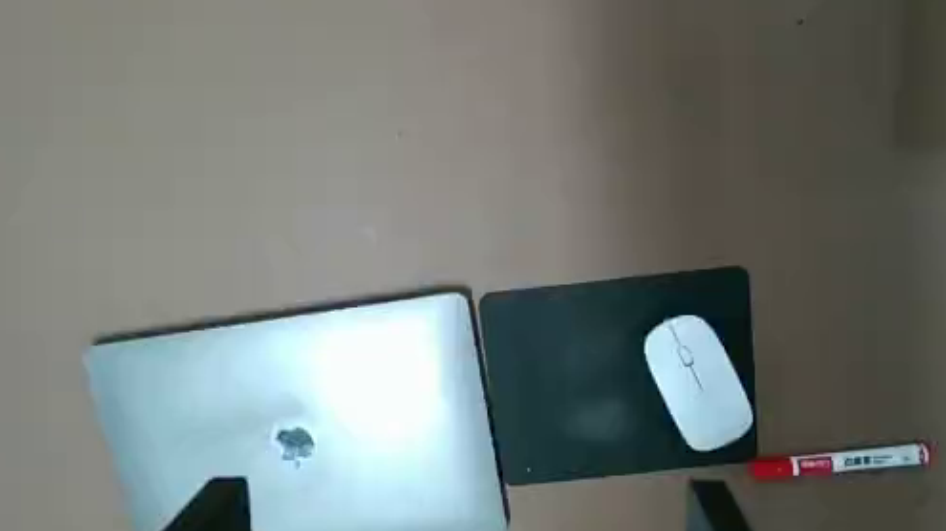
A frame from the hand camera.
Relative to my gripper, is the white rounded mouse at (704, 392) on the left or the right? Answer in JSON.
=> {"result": "right"}
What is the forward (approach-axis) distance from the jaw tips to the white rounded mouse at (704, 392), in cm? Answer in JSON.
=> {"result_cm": 39.6}
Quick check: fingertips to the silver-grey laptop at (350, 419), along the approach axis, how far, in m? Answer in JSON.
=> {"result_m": 0.408}
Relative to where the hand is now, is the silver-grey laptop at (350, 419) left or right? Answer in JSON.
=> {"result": "left"}
